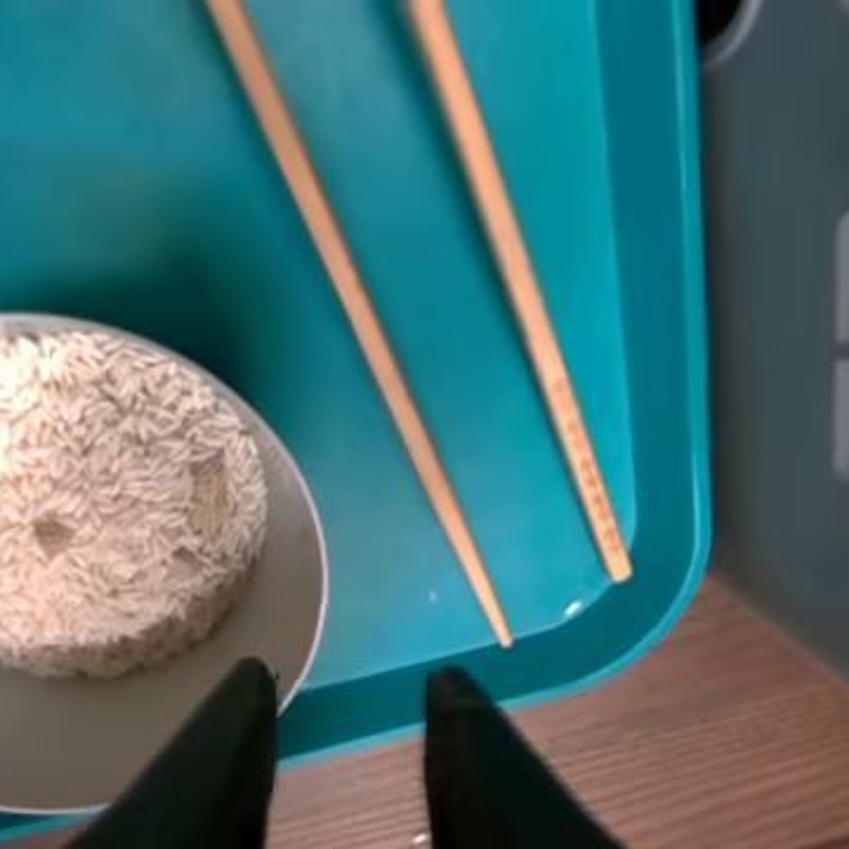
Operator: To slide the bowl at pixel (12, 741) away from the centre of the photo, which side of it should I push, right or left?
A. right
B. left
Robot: A
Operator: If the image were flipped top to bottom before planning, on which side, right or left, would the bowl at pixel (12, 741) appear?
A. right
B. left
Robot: B
